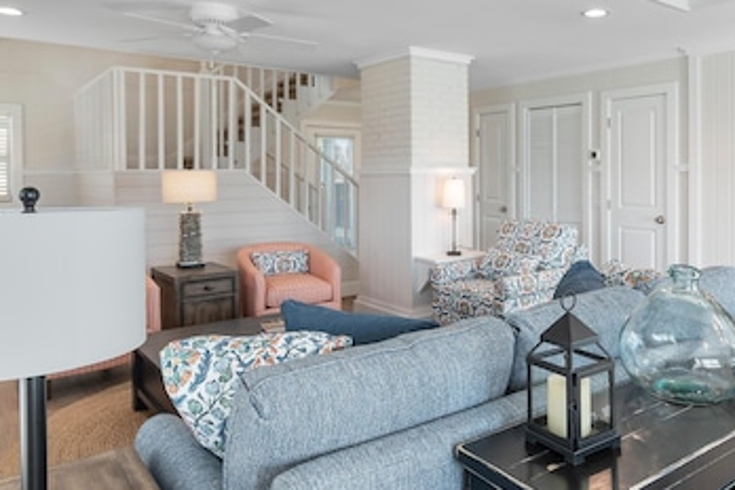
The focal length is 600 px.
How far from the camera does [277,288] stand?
4978mm

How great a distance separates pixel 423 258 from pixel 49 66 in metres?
5.15

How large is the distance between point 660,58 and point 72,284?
500cm

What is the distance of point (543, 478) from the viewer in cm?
119

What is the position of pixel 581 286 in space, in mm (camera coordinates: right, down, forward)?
(994, 189, 2665)

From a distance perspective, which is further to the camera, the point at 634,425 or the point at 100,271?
the point at 634,425

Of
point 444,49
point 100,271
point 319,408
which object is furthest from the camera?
point 444,49

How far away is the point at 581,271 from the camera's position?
2.87m

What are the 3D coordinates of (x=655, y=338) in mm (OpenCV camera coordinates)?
(767, 250, 1517)

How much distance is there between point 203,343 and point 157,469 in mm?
368

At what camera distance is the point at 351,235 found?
8.07 m

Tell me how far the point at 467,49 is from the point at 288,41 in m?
1.47

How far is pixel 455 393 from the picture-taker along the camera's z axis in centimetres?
152

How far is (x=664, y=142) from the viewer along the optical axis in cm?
482

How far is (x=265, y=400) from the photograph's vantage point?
4.37 ft

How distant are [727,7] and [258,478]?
3.64 metres

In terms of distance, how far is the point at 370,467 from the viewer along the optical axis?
4.24 feet

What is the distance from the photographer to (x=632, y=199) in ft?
16.9

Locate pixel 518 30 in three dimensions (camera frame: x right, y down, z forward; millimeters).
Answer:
(1111, -1571, 4131)

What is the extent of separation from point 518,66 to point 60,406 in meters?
4.44

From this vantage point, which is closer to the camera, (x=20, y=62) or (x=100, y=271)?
(x=100, y=271)

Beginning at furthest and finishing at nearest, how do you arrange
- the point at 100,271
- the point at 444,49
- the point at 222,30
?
the point at 444,49 > the point at 222,30 > the point at 100,271
